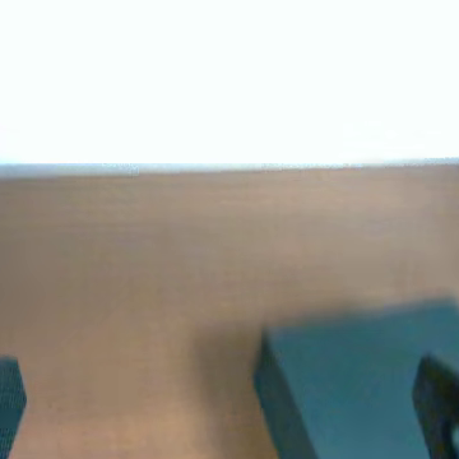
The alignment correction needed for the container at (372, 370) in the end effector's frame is 0.126m right and 0.183m down.
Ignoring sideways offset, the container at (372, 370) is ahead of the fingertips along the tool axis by 0.186m.
